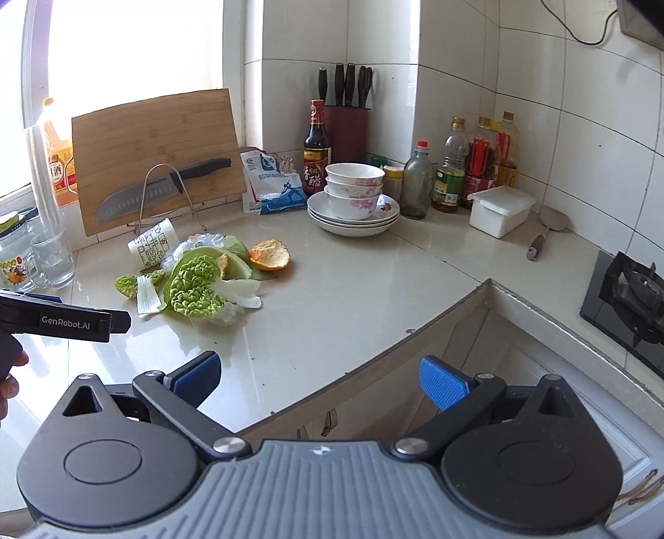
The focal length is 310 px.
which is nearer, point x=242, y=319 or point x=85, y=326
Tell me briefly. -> That would be point x=85, y=326.
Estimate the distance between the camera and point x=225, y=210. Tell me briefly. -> Point x=225, y=210 sits about 68.1 cm away.
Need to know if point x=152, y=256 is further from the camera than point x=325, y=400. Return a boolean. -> True
